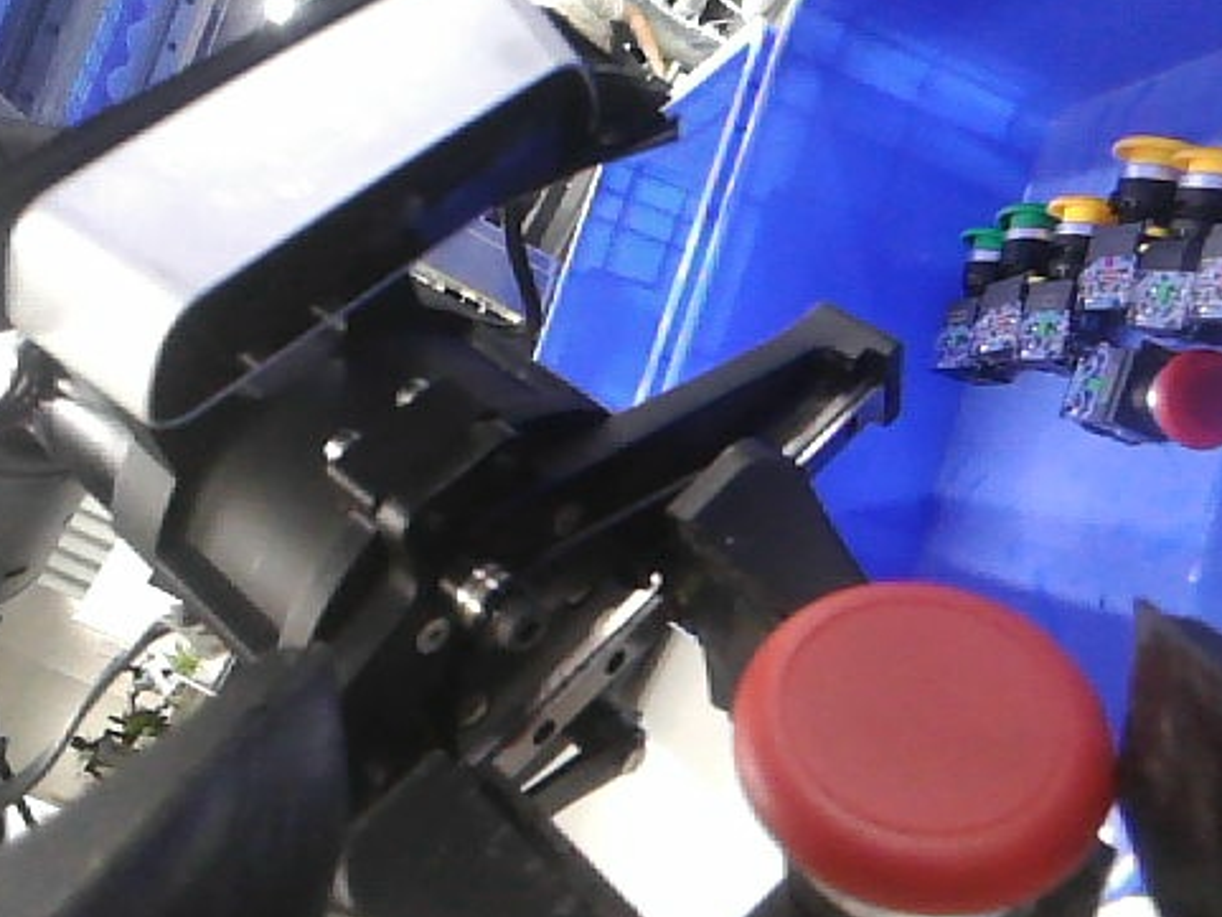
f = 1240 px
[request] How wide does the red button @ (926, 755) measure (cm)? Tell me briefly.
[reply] To fit around the red button @ (926, 755), the fingers should spread 3.4 centimetres.
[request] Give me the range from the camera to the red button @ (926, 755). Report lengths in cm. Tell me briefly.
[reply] The estimated depth of the red button @ (926, 755) from the camera is 11.4 centimetres.
